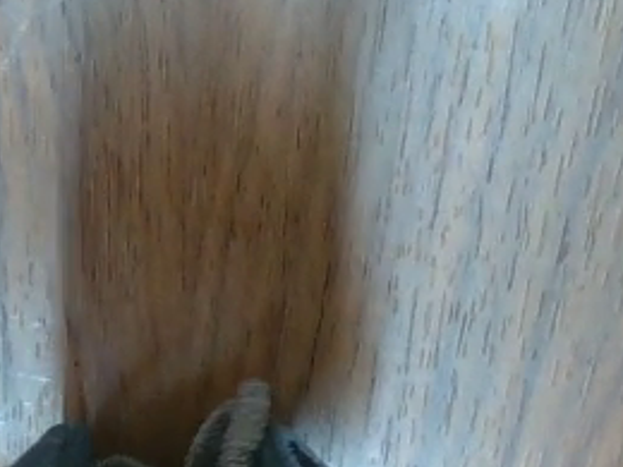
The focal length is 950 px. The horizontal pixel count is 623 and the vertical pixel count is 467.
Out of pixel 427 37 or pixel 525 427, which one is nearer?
pixel 427 37

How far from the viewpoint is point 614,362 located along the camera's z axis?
148 mm

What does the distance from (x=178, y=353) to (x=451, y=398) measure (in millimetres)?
43

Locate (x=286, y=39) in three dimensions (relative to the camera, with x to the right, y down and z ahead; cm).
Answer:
(-0.4, -2.5, 12.9)

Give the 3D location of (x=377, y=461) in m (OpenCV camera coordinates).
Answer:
(0.010, 0.037, 0.151)

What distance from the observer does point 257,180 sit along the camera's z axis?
0.442ft

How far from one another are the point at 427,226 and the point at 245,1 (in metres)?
0.040

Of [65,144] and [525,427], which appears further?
[525,427]

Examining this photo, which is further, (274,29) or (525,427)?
(525,427)

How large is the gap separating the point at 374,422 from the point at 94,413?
4.4cm

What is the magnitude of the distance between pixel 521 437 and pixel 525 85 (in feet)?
0.180

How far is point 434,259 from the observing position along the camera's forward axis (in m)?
0.141

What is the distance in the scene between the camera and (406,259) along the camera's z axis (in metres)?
0.140

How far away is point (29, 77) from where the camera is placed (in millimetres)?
127

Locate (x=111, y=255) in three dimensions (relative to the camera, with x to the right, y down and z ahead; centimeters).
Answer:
(-2.9, 0.3, 13.7)

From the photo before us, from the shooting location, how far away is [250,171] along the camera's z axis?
134mm

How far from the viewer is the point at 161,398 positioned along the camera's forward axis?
14.5 centimetres

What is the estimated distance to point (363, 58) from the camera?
131 millimetres

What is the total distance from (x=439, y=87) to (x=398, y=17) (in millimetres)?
11

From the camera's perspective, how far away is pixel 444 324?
0.472ft

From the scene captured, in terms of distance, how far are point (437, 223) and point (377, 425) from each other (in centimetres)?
3.4
